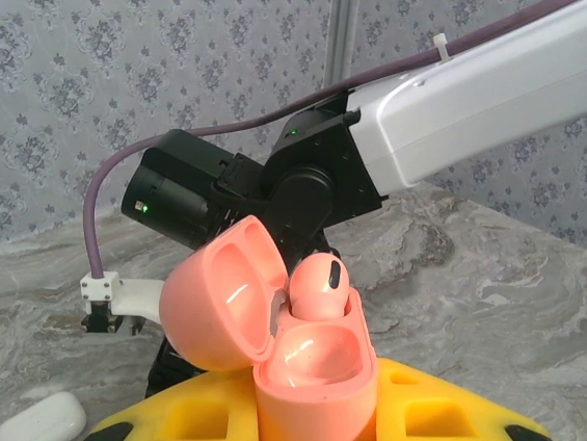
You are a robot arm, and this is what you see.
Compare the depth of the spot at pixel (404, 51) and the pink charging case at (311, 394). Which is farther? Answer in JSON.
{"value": "spot at pixel (404, 51)"}

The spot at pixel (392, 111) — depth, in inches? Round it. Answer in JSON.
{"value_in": 8}

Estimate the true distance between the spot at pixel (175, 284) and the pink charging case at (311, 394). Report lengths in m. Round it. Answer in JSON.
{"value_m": 0.03}

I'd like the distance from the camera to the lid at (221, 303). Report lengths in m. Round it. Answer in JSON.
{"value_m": 0.06}

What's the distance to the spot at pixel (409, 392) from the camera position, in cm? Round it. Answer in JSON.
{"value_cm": 7}

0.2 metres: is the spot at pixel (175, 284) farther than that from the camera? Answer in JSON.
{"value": false}

